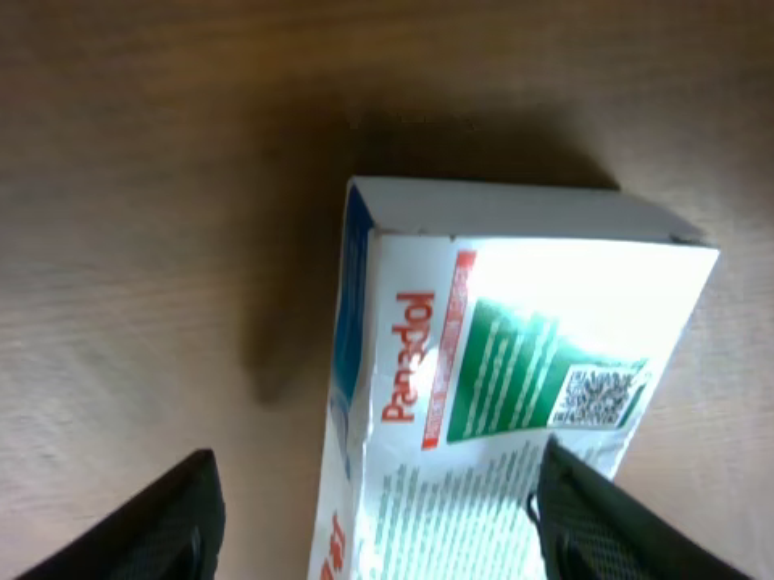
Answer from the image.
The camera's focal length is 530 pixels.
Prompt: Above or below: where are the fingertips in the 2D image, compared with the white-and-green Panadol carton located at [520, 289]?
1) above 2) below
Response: 2)

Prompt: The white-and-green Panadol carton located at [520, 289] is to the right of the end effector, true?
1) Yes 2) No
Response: 1)

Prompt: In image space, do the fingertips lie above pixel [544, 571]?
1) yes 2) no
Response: 1)

